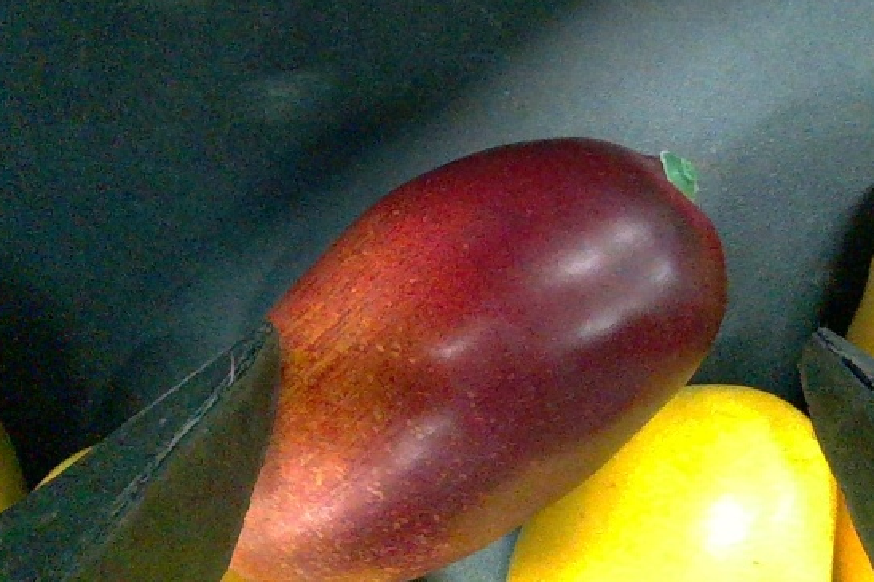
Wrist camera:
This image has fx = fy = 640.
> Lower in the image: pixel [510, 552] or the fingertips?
Pixel [510, 552].
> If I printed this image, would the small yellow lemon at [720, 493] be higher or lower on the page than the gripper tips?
Lower.
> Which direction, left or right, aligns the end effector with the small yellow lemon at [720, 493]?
Right.
